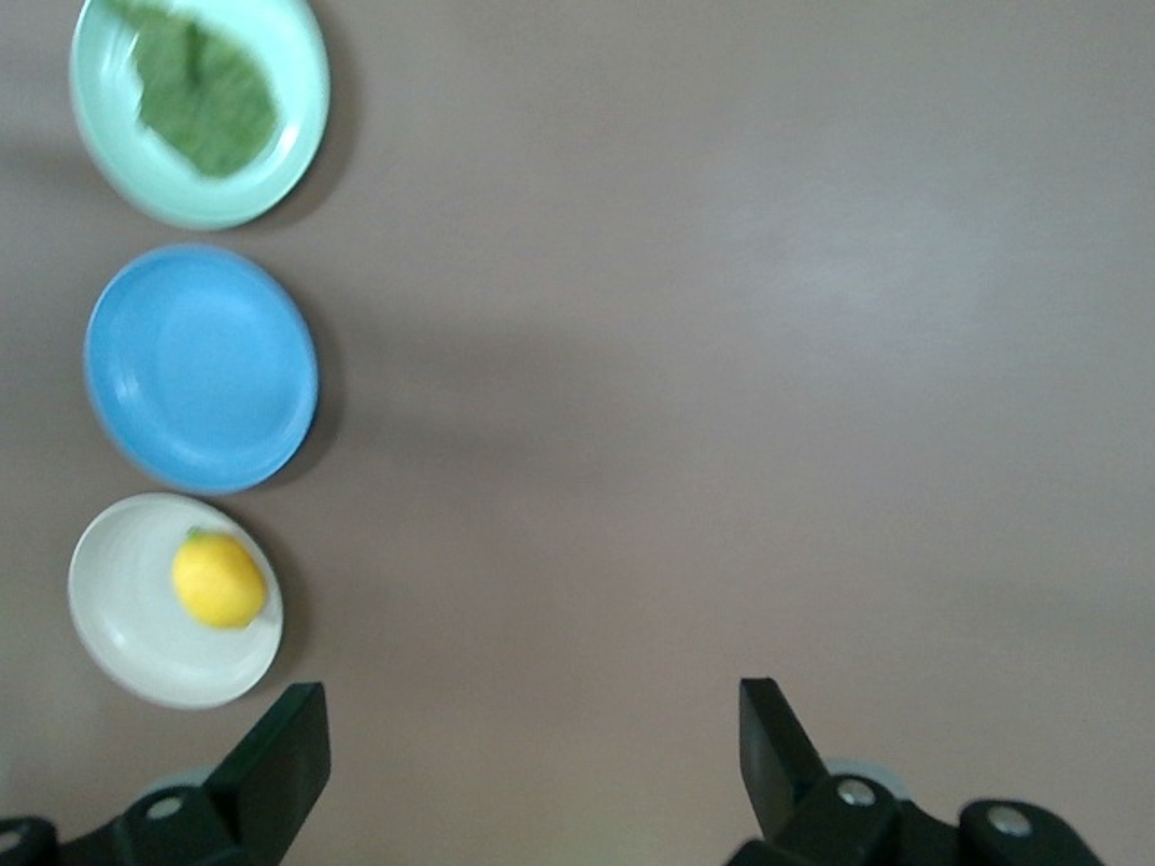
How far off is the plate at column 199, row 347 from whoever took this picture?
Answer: 22.7 in
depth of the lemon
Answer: 22.3 in
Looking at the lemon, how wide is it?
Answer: 3.3 in
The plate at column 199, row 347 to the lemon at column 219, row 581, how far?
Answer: 7.7 in
